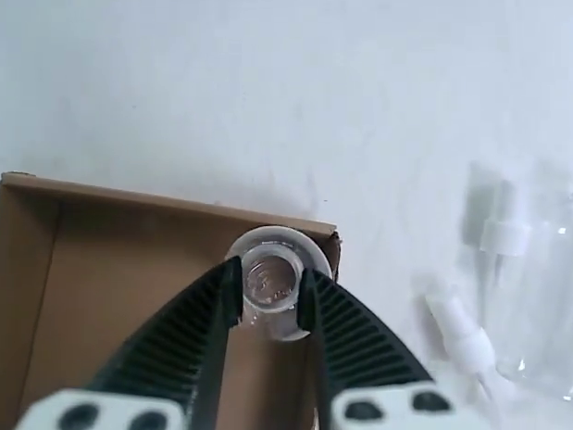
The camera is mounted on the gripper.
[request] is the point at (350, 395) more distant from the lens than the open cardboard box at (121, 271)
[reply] nope
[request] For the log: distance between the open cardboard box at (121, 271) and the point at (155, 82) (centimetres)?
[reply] approx 11.1 centimetres
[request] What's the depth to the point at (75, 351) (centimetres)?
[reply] Somewhere near 23.6 centimetres.
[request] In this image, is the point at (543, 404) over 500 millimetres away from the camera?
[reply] nope
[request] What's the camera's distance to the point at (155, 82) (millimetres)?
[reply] 246 millimetres or so.
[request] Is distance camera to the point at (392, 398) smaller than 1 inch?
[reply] nope
